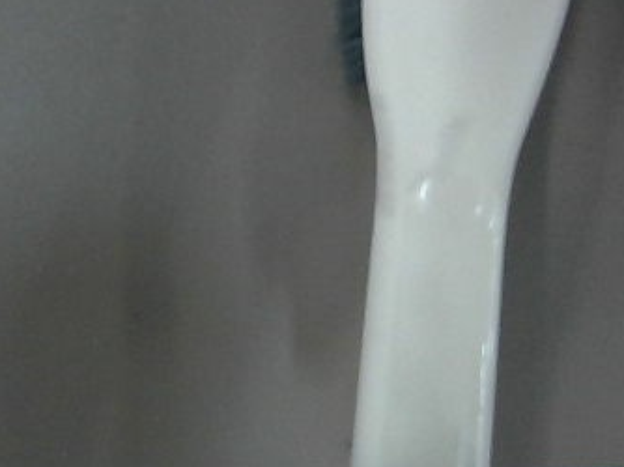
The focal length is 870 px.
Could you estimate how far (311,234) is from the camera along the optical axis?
0.211 metres

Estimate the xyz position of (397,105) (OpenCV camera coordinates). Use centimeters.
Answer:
(1.5, -2.3, 15.9)

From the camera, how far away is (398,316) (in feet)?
0.539

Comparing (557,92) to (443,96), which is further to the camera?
(557,92)

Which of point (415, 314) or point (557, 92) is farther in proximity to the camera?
point (557, 92)

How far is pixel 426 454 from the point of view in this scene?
0.550 ft

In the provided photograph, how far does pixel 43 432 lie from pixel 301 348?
2.71 inches

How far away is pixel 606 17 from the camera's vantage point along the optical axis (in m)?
0.205

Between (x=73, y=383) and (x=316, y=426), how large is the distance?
0.203 feet

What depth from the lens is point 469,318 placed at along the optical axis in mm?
165

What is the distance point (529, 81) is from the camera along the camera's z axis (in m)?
0.158

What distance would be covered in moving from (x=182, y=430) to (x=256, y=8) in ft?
0.345

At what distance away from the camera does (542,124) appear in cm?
20.8

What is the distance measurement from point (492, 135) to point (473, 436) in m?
0.059

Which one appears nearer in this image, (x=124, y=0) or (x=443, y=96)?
(x=443, y=96)

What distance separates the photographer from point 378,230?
6.58 inches

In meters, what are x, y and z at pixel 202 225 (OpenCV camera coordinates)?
(-0.026, -0.002, 0.210)

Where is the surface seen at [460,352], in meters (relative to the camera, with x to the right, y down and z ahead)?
(0.028, 0.023, 0.166)

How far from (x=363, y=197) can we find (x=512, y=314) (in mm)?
48

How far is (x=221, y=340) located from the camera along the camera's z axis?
0.214 m
